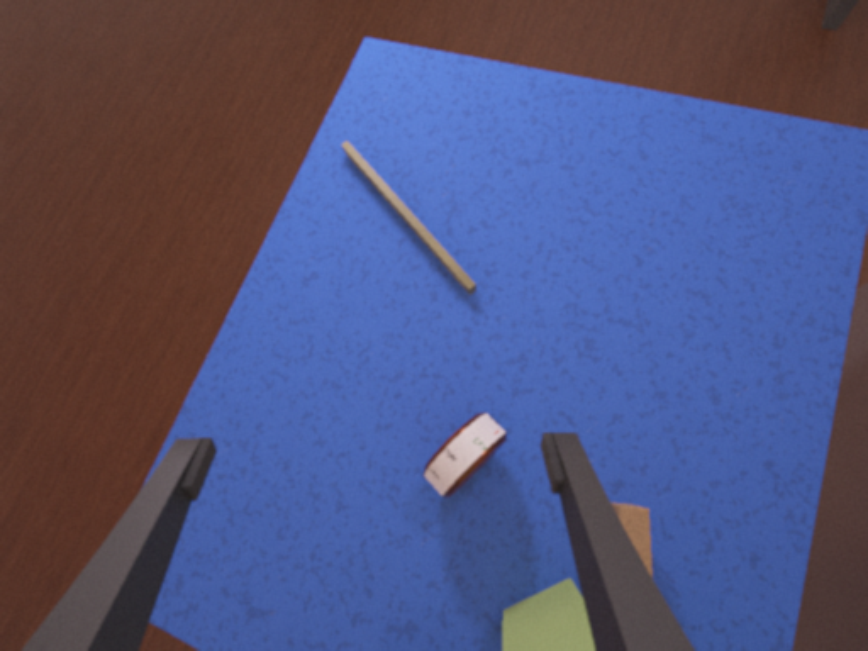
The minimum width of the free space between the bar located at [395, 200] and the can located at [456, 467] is 0.142 metres.
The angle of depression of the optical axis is 71 deg.
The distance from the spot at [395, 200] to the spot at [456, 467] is 0.326 metres.
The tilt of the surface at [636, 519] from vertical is 90 deg.
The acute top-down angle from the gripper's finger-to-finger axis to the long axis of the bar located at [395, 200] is 53 deg.
